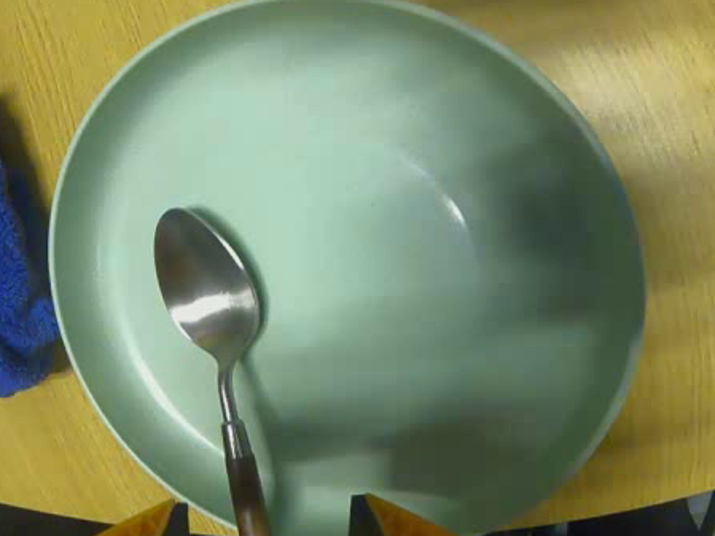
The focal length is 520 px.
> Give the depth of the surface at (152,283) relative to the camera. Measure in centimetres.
Roughly 19.0 centimetres
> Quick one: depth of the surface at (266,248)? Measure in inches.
Roughly 6.9 inches
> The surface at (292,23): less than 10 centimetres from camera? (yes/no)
No
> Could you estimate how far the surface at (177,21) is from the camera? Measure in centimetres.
Roughly 17.6 centimetres
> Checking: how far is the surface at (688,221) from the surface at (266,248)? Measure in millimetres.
Roughly 137 millimetres
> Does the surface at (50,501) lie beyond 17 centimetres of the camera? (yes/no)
Yes
